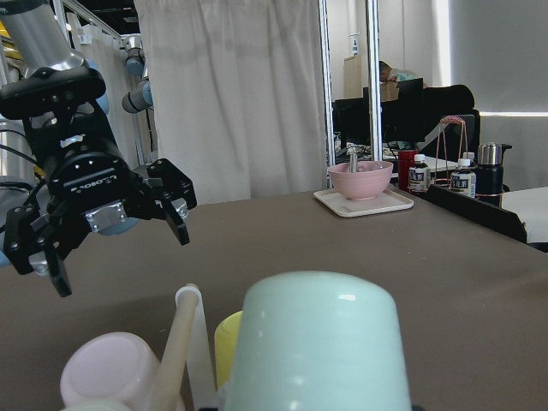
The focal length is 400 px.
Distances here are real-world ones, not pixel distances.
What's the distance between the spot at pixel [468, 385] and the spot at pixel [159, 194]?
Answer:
Roughly 37.4 centimetres in a straight line.
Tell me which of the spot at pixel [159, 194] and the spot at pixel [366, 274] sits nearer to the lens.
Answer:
That would be the spot at pixel [159, 194].
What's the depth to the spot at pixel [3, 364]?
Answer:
Maybe 54.8 centimetres.
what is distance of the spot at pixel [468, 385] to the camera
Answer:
41.8 centimetres, roughly.
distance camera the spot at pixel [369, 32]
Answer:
Looks like 132.4 centimetres.
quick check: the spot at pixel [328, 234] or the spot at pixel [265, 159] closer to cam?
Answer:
The spot at pixel [328, 234] is nearer.
